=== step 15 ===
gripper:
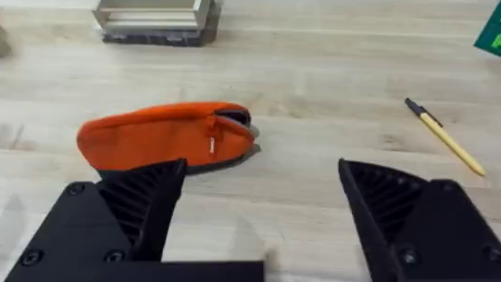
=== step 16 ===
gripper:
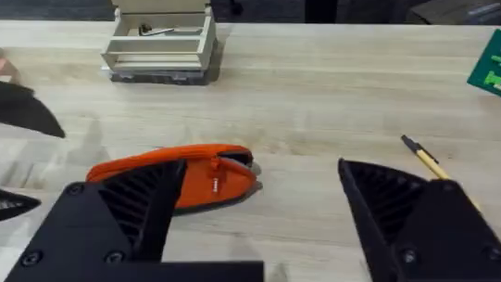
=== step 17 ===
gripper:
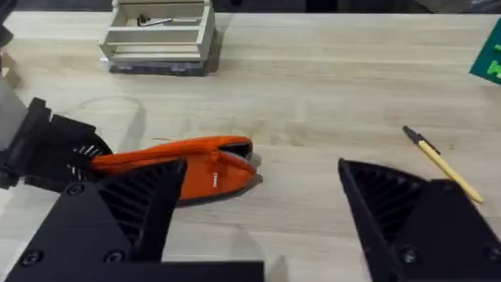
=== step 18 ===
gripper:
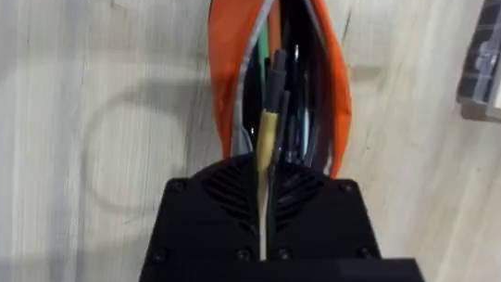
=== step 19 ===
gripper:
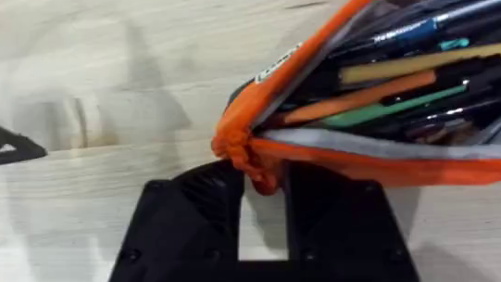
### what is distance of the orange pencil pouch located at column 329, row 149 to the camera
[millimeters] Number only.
178

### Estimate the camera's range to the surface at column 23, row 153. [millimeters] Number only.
158

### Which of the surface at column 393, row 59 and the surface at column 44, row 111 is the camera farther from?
surface at column 44, row 111

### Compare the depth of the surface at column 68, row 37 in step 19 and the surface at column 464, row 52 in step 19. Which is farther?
surface at column 68, row 37 in step 19

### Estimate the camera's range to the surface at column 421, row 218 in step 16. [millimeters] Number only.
121

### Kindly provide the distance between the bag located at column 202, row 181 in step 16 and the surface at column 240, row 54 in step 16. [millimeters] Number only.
309

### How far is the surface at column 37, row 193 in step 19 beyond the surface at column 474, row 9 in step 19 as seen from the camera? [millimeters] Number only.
139

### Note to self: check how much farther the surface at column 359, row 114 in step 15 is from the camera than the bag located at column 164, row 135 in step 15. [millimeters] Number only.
70

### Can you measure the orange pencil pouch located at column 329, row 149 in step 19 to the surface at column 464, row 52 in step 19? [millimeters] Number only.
101

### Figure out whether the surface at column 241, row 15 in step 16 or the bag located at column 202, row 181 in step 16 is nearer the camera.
bag located at column 202, row 181 in step 16

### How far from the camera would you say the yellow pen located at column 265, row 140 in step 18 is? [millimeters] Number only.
189

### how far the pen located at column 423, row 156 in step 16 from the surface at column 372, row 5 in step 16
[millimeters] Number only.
1834

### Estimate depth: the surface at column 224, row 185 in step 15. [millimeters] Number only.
479

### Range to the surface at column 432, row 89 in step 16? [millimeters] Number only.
580

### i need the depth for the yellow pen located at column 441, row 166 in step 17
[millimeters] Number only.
486

